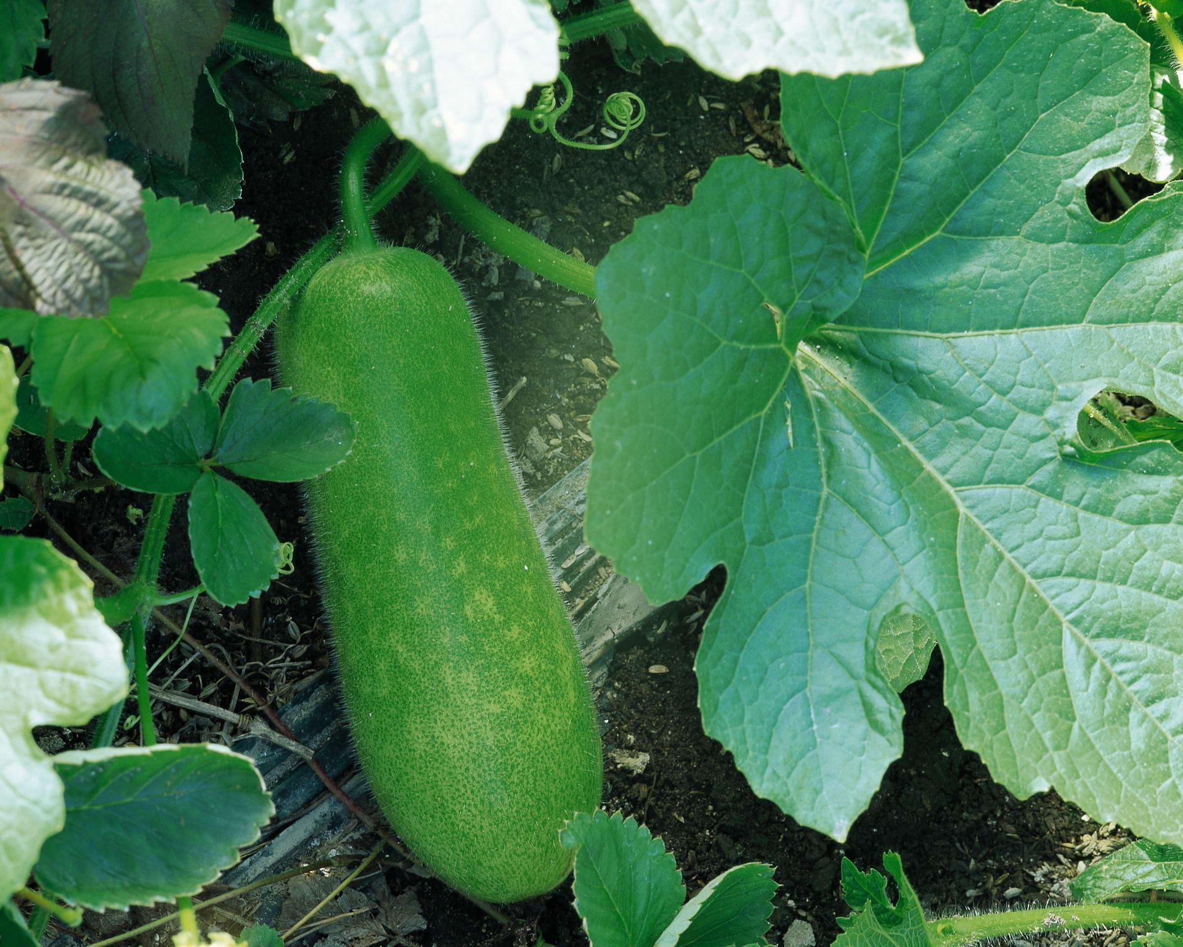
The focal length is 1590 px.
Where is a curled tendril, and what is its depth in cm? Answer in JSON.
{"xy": [555, 109], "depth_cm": 68.1}
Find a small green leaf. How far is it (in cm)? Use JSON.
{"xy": [150, 822], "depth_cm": 51.1}
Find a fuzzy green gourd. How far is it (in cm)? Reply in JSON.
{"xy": [438, 584], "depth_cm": 61.6}
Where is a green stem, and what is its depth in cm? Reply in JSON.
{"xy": [299, 281], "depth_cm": 63.9}
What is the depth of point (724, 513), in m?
0.566
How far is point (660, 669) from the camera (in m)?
0.734
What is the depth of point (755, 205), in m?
0.560
